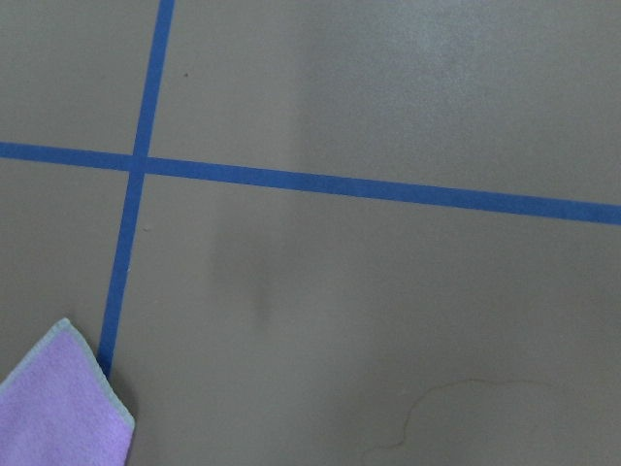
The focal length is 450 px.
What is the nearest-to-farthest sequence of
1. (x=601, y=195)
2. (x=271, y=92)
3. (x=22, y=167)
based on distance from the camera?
1. (x=601, y=195)
2. (x=271, y=92)
3. (x=22, y=167)

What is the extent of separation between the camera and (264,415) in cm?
24.6

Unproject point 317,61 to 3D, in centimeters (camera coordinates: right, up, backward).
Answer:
(0.4, 9.8, -25.9)

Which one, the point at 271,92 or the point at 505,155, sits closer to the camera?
the point at 505,155

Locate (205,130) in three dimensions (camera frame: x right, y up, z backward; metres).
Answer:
(-0.063, 0.060, -0.266)

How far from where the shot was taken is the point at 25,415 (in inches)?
10.30

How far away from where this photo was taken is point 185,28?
0.274 m

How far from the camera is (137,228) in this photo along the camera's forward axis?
267mm

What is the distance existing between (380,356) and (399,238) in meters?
0.064

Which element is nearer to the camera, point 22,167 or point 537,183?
point 537,183

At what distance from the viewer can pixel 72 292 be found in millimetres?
269

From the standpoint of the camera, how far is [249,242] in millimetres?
256

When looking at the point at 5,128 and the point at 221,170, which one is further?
the point at 5,128

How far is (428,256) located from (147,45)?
21.1cm

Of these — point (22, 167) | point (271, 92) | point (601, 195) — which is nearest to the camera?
point (601, 195)

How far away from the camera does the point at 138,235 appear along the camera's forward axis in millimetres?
266

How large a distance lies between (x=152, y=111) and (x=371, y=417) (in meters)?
0.217

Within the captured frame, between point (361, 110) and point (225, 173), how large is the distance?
86 mm

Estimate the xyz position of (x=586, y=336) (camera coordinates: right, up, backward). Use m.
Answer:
(0.138, -0.053, -0.225)

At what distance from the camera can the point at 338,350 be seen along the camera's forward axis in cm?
24.3

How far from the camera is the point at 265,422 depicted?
245 mm

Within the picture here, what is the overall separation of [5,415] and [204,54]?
0.245 metres

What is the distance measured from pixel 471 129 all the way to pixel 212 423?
215 millimetres
